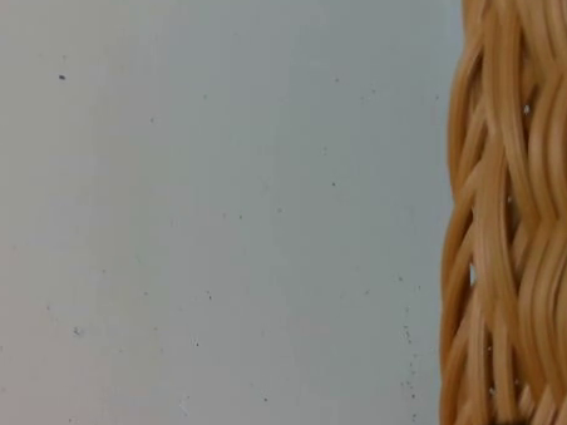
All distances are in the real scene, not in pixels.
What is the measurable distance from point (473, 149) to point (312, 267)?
183 millimetres

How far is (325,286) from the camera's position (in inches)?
11.87

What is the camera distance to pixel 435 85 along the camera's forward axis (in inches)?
13.03

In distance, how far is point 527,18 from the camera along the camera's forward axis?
10.9 cm

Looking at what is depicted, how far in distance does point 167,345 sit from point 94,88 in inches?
3.64

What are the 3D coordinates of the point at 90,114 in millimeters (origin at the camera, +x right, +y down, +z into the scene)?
(-65, -33, 264)

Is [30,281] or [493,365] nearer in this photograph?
[493,365]

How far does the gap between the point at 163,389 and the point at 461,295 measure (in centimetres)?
16.9

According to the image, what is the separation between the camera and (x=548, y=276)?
0.332 feet

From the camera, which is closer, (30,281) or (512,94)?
(512,94)

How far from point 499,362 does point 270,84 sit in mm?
199

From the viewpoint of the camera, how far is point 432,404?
323mm

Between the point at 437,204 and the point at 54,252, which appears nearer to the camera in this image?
the point at 54,252

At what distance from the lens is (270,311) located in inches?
11.39

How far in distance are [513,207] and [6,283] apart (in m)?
0.185

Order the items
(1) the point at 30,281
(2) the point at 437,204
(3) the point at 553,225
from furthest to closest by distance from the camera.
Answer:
(2) the point at 437,204 > (1) the point at 30,281 > (3) the point at 553,225

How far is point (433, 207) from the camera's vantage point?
0.327 m

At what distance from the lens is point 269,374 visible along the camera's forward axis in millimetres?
288

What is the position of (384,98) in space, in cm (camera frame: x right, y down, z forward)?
(4.1, -4.7, 32.1)

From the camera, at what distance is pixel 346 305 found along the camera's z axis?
1.004 ft

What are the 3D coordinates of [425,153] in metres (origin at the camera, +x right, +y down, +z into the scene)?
(0.060, -0.025, 0.328)

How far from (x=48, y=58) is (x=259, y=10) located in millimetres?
80

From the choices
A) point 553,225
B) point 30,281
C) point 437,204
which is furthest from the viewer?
point 437,204
